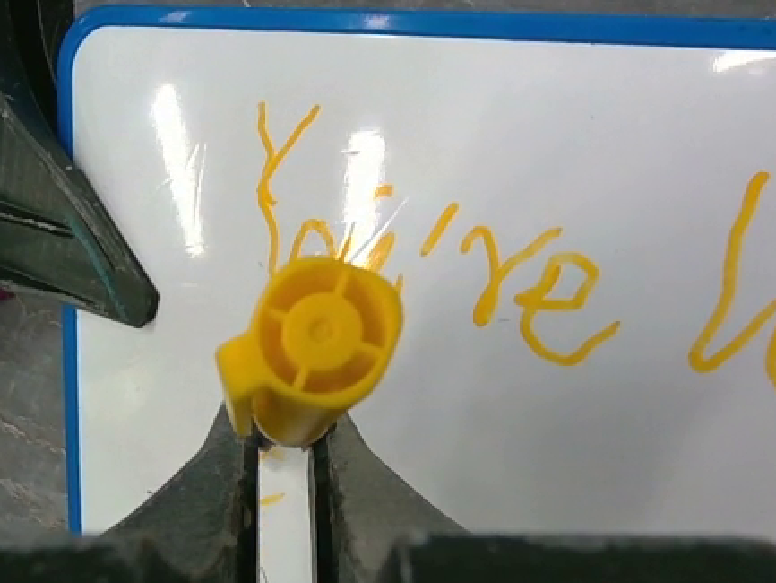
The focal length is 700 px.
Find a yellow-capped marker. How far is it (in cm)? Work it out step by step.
Pixel: (314, 350)
Endpoints: (255, 315), (364, 396)
Apparent size = sqrt((364 - 255)^2 + (396 - 315)^2) = 136 px
True size: about 1.4 cm
Depth = focal length * true size / apparent size = 700 * 1.4 / 136 = 7.2 cm
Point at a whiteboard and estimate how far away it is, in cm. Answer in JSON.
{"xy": [620, 232], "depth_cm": 16.1}
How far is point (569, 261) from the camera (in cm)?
16.8
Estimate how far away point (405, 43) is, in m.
0.173
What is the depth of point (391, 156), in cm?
18.1
